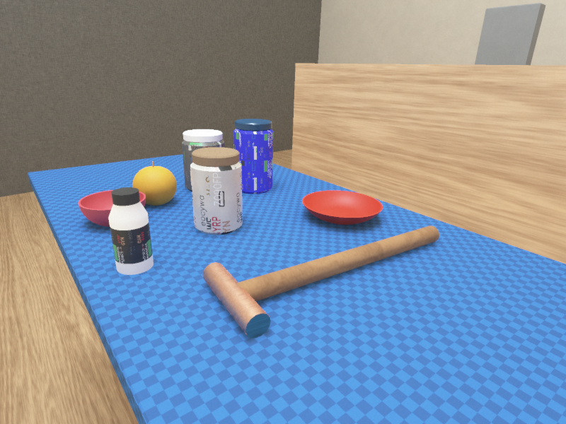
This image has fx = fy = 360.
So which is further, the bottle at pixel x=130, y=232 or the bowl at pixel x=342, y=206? the bowl
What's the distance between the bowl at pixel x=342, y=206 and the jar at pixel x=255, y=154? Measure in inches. about 7.7 in
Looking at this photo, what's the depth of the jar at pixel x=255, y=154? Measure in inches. about 27.7 in
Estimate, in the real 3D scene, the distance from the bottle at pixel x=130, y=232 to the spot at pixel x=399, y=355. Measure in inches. about 12.5 in
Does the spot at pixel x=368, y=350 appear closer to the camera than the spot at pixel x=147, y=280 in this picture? yes
